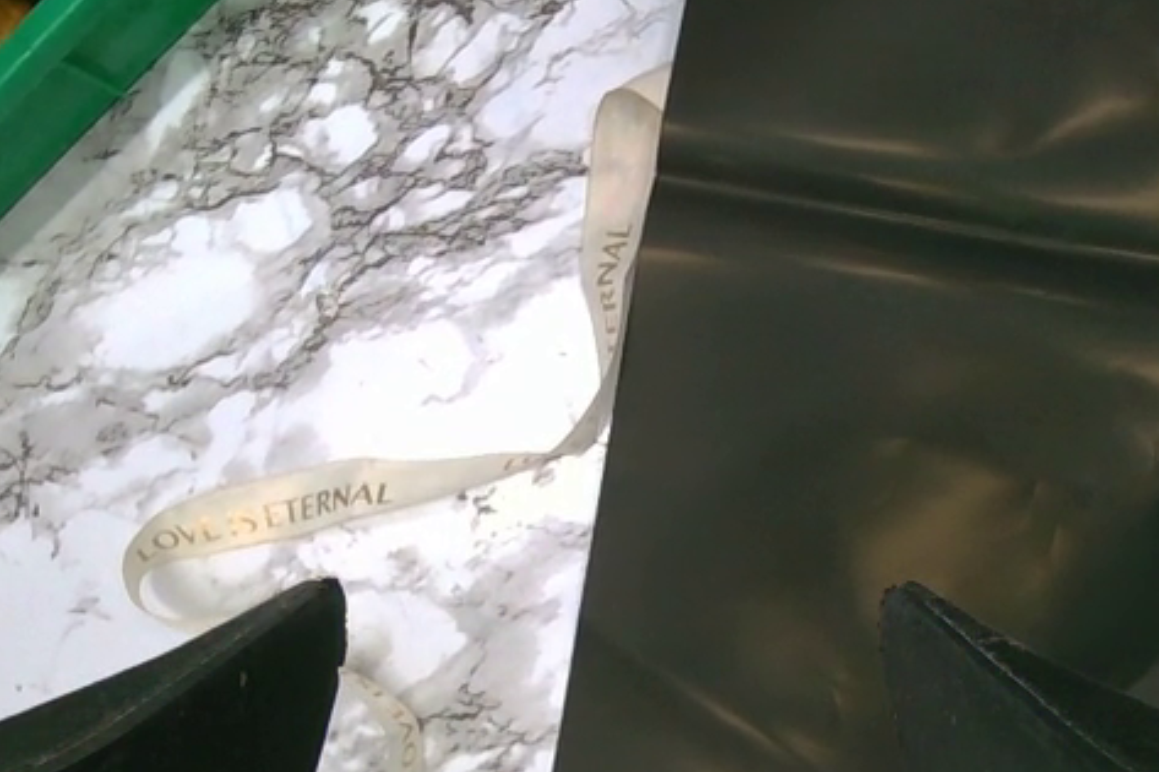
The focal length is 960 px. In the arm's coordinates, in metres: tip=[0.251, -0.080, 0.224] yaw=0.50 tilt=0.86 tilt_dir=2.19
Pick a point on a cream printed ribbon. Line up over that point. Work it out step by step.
Cream printed ribbon: pixel (275, 508)
Going straight down, the gripper lands at: (708, 522)
Gap right in the image ≈ -0.172 m
Gap up in the image ≈ 0.004 m
Image right, in the arm's axes = (cos(yaw), sin(yaw)) = (cos(0.50), sin(0.50)) = (0.878, 0.479)
Image up, in the arm's axes = (-sin(yaw), cos(yaw)) = (-0.479, 0.878)
Move = gap right × image right + gap up × image up = -0.172 × (0.878, 0.479) + 0.004 × (-0.479, 0.878) = (-0.153, -0.079) m
Target = tip + move = (0.251, -0.080) + (-0.153, -0.079) = (0.098, -0.159) m
Length of the move = √((-0.153)² + (-0.079)²) = 0.172 m
Lined up already (within 0.02 m)? 0.172 ≥ 0.02, so no
